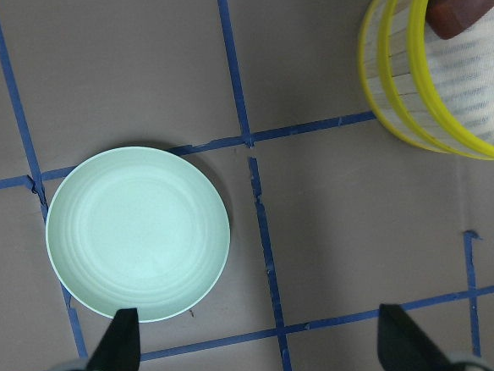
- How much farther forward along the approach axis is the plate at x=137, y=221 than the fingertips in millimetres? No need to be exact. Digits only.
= 289
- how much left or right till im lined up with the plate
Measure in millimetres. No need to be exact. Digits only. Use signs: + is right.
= -114
